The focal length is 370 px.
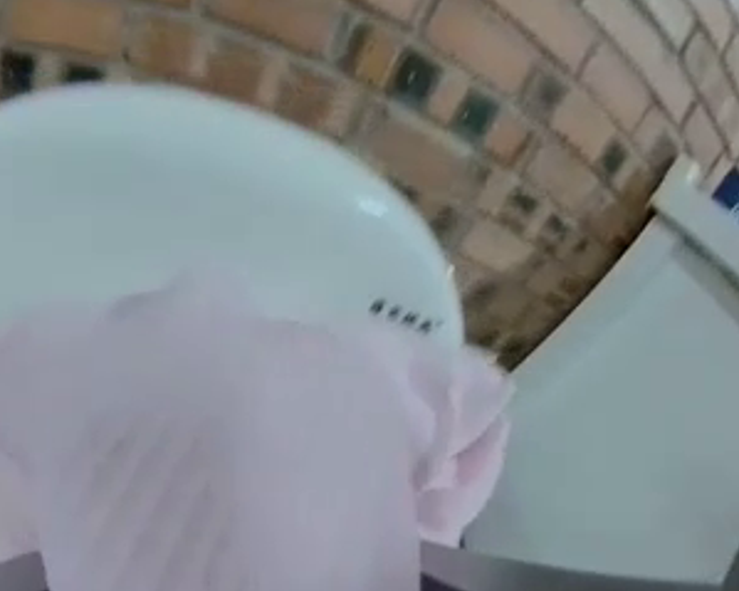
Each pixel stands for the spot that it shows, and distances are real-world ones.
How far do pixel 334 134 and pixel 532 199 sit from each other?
25.7 centimetres

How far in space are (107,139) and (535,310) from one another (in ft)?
1.940

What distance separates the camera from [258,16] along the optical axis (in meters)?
0.288

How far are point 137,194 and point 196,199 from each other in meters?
0.031

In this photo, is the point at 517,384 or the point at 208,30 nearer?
the point at 208,30

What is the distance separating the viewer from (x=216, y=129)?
6.91 inches

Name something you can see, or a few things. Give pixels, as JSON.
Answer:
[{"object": "pale pink striped cloth garment", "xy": [236, 495]}]

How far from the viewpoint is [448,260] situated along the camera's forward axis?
50.4 centimetres

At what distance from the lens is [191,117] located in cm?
16.9

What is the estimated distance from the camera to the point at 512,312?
58.5cm

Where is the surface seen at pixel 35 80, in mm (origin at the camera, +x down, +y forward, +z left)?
(-231, 247, 307)

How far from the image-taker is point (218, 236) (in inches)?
7.26

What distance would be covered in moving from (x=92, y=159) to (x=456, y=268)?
442 mm

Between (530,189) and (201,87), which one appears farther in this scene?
(530,189)

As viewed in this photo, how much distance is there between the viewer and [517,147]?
1.401ft

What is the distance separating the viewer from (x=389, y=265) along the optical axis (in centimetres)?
23.2

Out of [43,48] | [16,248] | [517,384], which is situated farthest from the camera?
[517,384]

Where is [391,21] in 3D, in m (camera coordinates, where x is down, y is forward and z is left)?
(-0.252, 0.319, -0.035)
